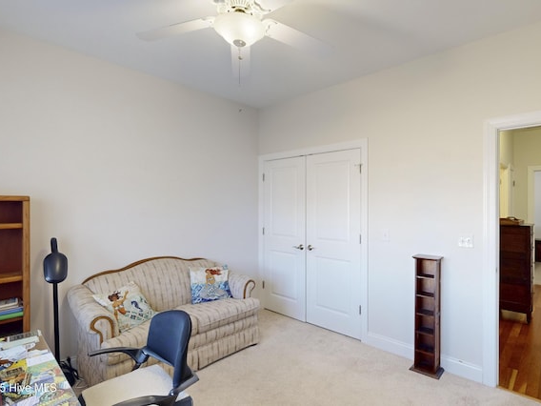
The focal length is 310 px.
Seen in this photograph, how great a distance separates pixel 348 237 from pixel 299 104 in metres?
1.77

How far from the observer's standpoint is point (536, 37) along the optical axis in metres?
2.31

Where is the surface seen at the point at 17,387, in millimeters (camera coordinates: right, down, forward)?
(-1020, 744, 1283)

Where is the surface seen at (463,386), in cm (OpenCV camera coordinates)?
(156, 148, 250)

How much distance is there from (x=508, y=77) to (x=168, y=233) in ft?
11.3

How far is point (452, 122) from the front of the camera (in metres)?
2.73

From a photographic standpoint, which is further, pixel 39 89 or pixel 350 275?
pixel 350 275

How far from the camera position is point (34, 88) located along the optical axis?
8.63 feet

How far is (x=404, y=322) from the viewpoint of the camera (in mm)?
3034

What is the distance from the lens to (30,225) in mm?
2452

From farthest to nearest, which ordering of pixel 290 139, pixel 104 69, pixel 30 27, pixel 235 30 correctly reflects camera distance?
pixel 290 139
pixel 104 69
pixel 30 27
pixel 235 30

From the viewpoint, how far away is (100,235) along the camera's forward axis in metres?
2.98

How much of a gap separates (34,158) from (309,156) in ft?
8.95

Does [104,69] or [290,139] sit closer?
[104,69]

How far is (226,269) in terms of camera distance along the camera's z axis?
140 inches

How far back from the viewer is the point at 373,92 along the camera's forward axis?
10.6ft

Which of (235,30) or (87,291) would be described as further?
(87,291)

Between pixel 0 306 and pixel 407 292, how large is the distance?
131 inches

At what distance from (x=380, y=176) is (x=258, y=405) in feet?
7.63

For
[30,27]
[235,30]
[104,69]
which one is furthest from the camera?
[104,69]

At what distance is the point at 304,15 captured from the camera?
7.28 ft

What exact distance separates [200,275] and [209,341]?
2.36 ft

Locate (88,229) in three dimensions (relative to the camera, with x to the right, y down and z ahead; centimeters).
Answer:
(-167, 24, 290)
